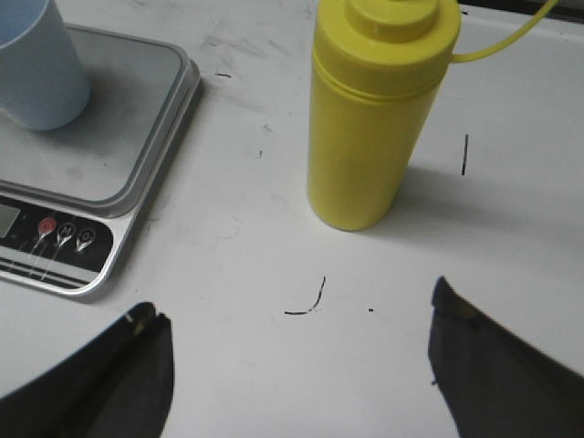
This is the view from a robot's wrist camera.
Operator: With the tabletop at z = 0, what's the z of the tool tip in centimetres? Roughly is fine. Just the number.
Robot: 18
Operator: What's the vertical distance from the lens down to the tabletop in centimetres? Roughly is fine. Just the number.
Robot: 30
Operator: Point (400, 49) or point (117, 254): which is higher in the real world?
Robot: point (400, 49)
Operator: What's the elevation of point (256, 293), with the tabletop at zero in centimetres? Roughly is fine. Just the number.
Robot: 0
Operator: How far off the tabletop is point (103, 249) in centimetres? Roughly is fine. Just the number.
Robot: 2
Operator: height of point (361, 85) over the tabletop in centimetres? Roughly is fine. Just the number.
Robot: 15
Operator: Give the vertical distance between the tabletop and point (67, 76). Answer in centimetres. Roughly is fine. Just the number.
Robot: 8
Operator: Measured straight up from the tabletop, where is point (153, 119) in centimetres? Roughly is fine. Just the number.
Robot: 4
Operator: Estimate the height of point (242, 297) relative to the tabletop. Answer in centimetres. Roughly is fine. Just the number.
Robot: 0
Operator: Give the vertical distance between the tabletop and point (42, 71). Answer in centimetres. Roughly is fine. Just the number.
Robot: 9
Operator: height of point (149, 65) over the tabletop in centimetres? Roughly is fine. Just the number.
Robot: 4
